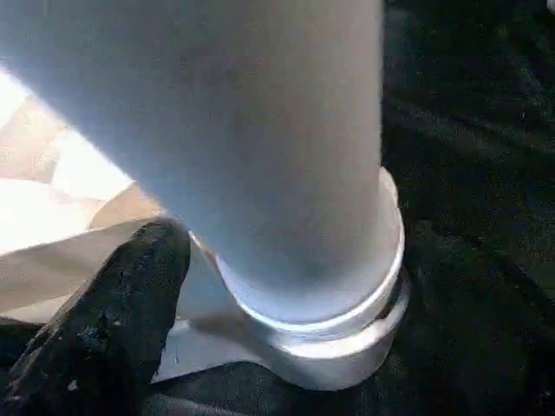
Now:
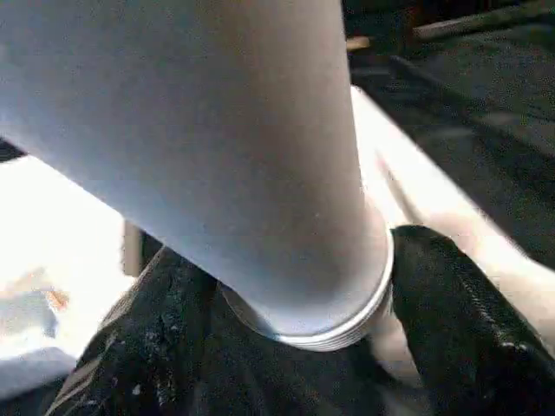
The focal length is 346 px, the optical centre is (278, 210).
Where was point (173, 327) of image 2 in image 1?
on the gripper
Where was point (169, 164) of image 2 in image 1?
moved
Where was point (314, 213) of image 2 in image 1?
moved
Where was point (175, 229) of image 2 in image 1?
moved
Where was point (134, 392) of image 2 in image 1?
on the gripper
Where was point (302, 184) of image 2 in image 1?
moved
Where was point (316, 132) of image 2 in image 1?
moved
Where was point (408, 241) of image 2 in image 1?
on the gripper
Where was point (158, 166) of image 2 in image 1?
moved
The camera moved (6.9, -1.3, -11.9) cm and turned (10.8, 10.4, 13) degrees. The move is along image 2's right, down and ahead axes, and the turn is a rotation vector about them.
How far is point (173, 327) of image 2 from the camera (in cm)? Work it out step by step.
In image 1: it moves with the camera, so can't triangulate
Depth by eye ≈ 6.6 cm
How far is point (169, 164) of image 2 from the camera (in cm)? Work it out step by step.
In image 1: it moved, so can't triangulate
Depth by eye ≈ 4.4 cm
